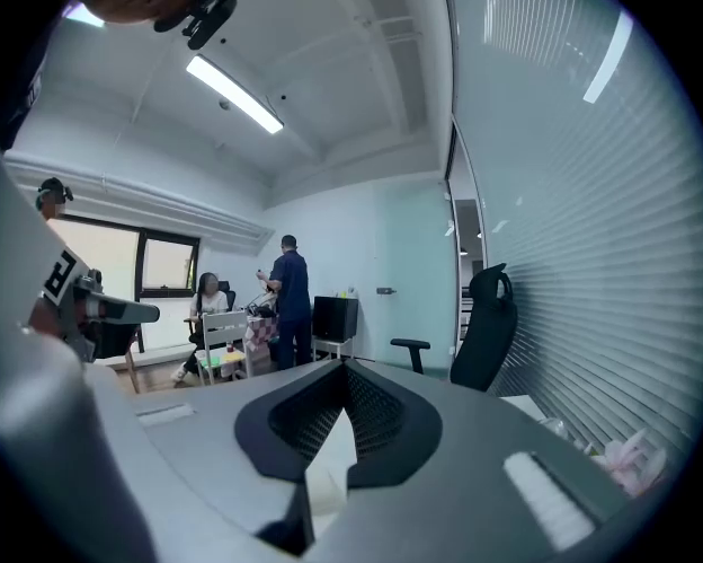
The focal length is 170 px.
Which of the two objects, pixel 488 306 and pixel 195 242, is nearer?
pixel 488 306

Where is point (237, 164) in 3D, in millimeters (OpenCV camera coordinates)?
(-2045, -2088, 2306)

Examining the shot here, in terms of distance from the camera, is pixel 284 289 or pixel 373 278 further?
pixel 373 278

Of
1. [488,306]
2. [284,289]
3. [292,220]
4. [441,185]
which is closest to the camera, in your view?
[488,306]

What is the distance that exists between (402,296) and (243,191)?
126.02 inches

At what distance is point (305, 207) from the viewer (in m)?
2.56

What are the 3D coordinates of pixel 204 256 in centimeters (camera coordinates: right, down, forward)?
(-228.9, -37.1, 213.1)

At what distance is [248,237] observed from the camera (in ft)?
9.22

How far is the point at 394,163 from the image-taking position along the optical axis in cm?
206.0

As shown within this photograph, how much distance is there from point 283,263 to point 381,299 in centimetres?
118.9

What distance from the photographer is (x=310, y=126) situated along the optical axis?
201.6 centimetres

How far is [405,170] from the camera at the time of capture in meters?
2.00

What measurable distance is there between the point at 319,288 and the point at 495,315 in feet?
6.98

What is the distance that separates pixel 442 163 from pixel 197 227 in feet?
11.40

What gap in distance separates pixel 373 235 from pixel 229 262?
243.5 centimetres

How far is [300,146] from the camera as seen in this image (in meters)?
2.12

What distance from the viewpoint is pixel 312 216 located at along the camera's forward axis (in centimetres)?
249.1

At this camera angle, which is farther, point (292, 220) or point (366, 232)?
point (292, 220)

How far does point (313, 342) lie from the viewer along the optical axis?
1.97m

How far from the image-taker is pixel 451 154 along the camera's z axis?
130.6cm

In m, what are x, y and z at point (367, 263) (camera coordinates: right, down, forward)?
(0.206, -0.227, 2.116)

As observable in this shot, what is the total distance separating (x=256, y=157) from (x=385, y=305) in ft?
11.00

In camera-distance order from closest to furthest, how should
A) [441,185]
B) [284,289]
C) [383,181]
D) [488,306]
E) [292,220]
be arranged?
[488,306] → [284,289] → [441,185] → [383,181] → [292,220]
